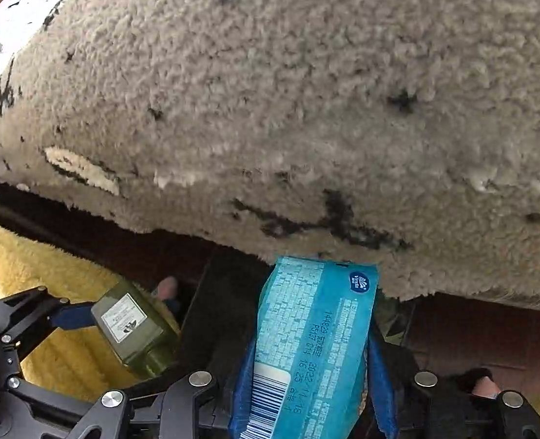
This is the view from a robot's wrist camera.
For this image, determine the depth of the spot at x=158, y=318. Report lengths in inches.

about 6.6 inches

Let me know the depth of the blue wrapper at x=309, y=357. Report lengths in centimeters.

about 9.1 centimeters

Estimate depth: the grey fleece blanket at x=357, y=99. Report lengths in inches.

about 3.1 inches

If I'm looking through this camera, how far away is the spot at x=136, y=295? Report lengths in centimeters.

about 17.9 centimeters

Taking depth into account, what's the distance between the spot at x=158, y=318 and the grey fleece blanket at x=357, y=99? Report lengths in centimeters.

about 15.8 centimeters

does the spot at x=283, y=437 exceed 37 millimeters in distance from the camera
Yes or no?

yes

